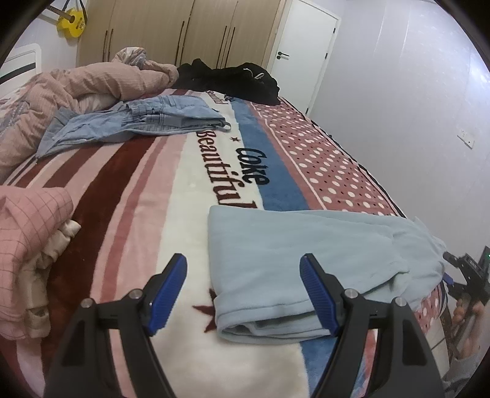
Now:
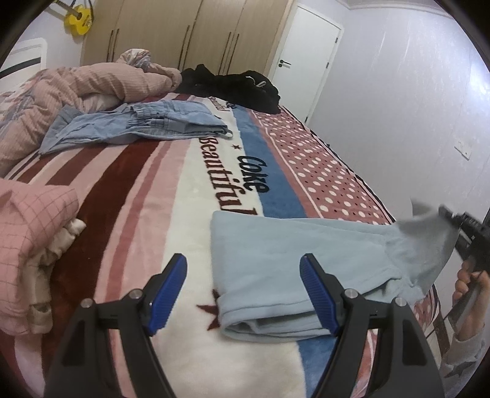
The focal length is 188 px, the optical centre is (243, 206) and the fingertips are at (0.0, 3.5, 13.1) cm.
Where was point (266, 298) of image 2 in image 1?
[267, 297]
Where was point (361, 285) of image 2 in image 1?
[369, 280]
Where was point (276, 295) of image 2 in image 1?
[278, 293]
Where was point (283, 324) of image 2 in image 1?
[285, 325]
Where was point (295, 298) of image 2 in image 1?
[297, 298]
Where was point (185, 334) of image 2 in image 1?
[181, 336]
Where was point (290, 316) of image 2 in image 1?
[293, 316]
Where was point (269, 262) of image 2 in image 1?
[269, 258]
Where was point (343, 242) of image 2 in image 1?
[348, 234]
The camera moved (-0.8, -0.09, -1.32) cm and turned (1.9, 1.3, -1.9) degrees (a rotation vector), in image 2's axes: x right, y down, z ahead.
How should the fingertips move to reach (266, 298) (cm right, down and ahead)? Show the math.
Match in image 1: (267, 297)
Lens distortion: small
With the camera's turn undone = (267, 297) rotated by (-1.9, -1.3, 1.9) degrees = (260, 305)
Shift in y = 305 - 298 = 7 px, too small to triangulate
Depth by eye ≈ 16.1 cm
Right of the camera ≈ 2.2 cm
Down from the camera ≈ 8.7 cm
Offset = (right, down, depth) - fingertips = (2.2, 8.7, 16.1) - (0.0, 3.5, 13.1) = (2.2, 5.2, 3.0) cm
If I closed now, would that point be between the fingertips? no
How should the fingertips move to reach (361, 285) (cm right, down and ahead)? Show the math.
Match in image 1: (369, 280)
Lens distortion: too large to triangulate
Depth by eye ≈ 19.7 cm
Right of the camera ≈ 15.6 cm
Down from the camera ≈ 10.5 cm
Offset = (right, down, depth) - fingertips = (15.6, 10.5, 19.7) - (0.0, 3.5, 13.1) = (15.6, 7.0, 6.6) cm
If I closed now, would that point be between the fingertips? no
